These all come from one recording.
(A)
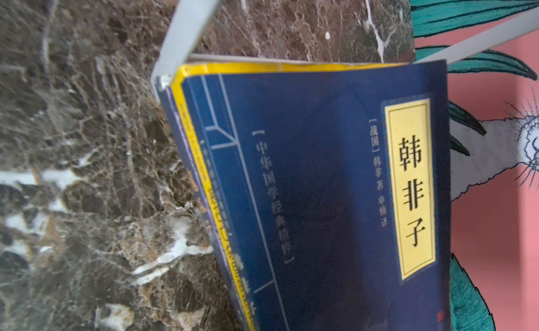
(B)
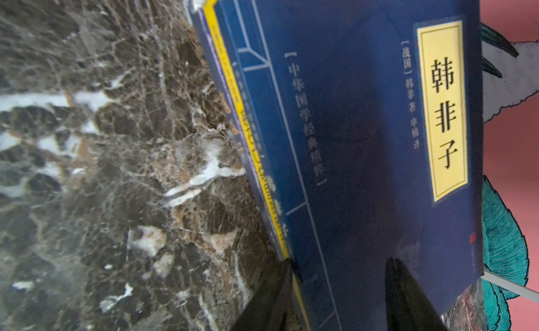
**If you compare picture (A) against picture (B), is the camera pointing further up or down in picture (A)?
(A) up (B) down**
(A)

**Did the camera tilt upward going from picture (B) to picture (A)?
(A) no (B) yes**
(B)

